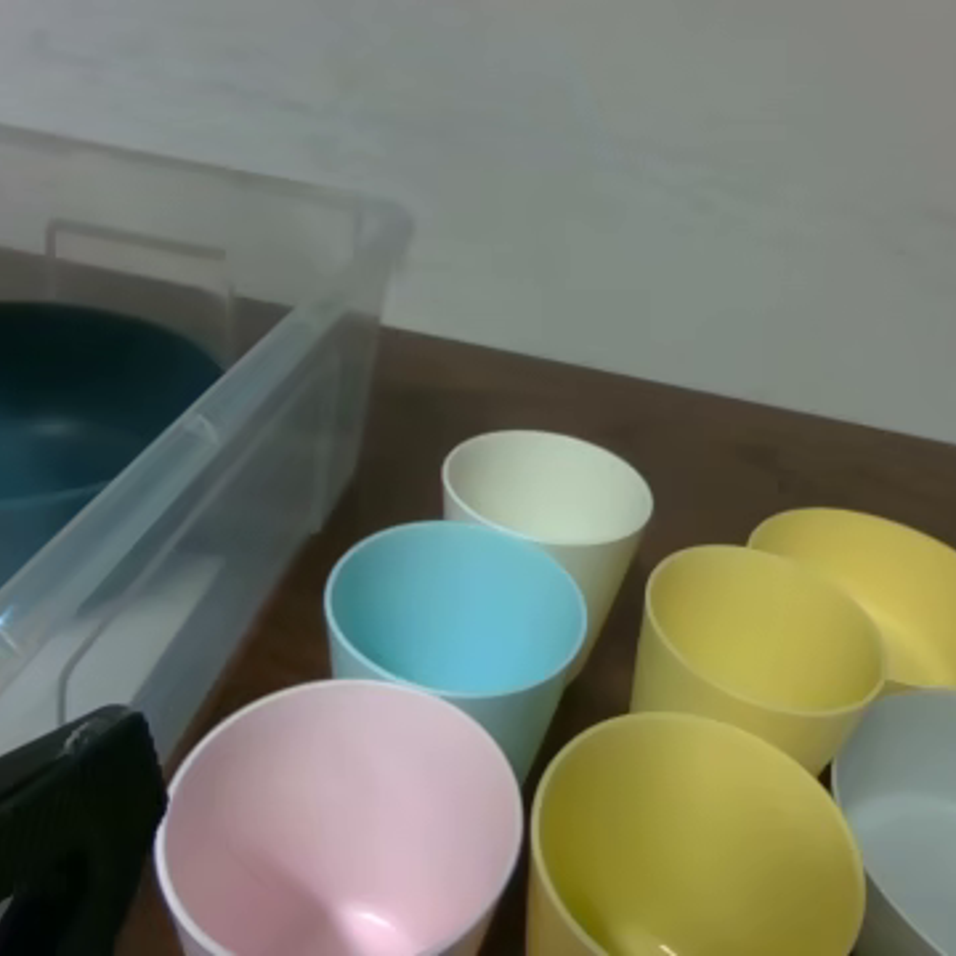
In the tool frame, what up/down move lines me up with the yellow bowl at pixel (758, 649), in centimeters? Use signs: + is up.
-11.6
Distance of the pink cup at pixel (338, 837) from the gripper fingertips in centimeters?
16.8
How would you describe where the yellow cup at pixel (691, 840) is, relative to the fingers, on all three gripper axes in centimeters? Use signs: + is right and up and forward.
[3.7, -12.0, 10.3]
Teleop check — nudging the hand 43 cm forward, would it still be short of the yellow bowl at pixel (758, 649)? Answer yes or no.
no
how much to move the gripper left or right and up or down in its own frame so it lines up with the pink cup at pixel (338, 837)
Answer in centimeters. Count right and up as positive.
[-6.1, -11.9]
